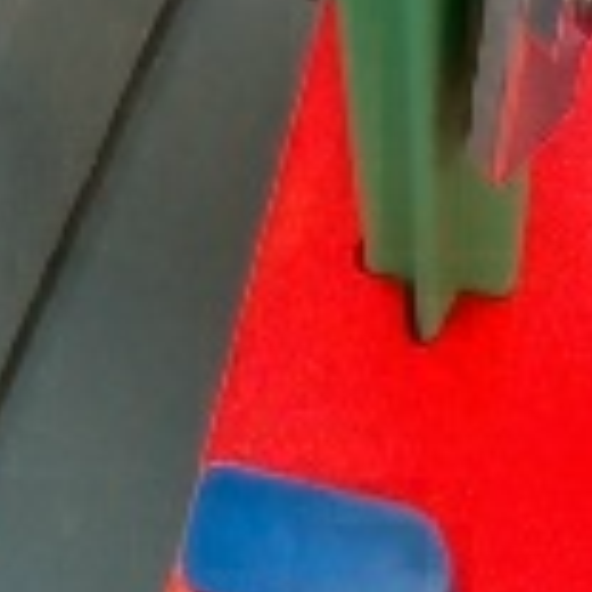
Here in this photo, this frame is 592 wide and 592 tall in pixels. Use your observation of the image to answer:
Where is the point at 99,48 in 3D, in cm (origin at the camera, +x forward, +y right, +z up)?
(29.5, -6.4, 6.1)

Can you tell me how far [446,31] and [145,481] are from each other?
15.3 centimetres

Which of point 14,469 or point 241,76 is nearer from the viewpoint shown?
point 14,469

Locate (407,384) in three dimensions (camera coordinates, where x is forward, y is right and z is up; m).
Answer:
(0.194, 0.024, -0.014)

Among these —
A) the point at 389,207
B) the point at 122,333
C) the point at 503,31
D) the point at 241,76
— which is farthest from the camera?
the point at 241,76

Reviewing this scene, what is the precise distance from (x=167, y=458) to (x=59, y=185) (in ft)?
0.253

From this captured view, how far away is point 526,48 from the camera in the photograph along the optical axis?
119 mm

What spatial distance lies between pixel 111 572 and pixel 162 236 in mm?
78

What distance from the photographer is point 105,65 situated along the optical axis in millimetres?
296

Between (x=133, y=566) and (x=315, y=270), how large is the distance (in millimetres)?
84

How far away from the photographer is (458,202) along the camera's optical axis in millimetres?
169

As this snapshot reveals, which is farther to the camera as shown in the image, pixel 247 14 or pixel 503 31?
pixel 247 14

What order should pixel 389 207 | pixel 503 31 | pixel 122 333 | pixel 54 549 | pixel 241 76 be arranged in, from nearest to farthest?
pixel 503 31
pixel 389 207
pixel 54 549
pixel 122 333
pixel 241 76

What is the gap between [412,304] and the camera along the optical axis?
0.657ft

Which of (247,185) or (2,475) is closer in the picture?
(2,475)

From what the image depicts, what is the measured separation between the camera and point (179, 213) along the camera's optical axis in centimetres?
28.4

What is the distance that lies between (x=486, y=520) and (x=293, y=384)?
47 mm

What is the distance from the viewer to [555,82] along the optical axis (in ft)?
0.417

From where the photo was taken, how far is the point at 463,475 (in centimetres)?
18.4

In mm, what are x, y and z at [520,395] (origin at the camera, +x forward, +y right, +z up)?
(188, 48, -16)

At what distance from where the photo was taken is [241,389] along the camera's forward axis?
20.1 cm

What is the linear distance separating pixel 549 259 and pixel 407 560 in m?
0.090

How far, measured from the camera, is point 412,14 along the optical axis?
0.125 metres
